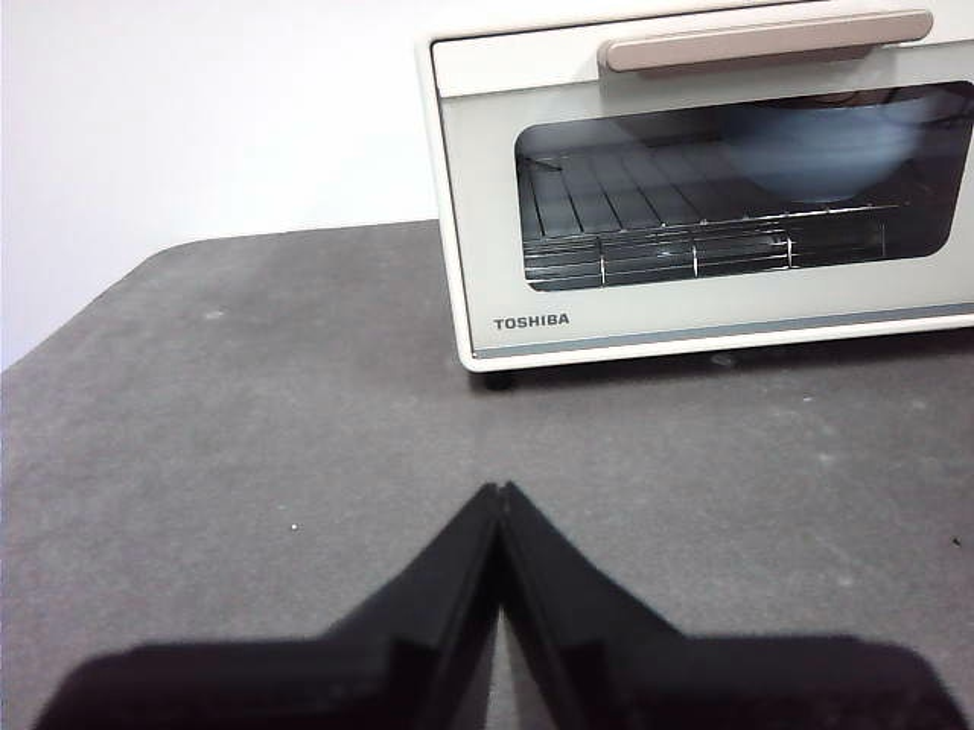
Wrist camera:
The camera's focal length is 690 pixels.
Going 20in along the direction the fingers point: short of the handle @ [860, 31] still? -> nope
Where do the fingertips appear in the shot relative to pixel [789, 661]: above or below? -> above
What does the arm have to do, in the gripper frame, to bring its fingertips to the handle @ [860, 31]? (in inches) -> right: 5.8 / up: 4.0 / forward: 8.3
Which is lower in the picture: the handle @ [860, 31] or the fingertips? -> the fingertips
